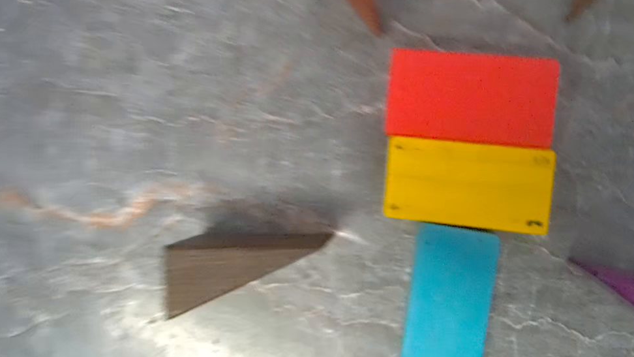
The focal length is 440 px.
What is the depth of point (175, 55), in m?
0.186
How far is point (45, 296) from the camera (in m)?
0.197
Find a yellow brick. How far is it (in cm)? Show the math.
Location: (465, 185)
Opposite edges: (386, 178), (551, 192)
Apparent size = sqrt((551 - 386)^2 + (192 - 178)^2) = 166 px
Actual size ≈ 5.8 cm
Distance = focal length * actual size / apparent size = 440 * 5.8 / 166 = 15.4 cm
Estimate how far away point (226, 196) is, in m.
0.186
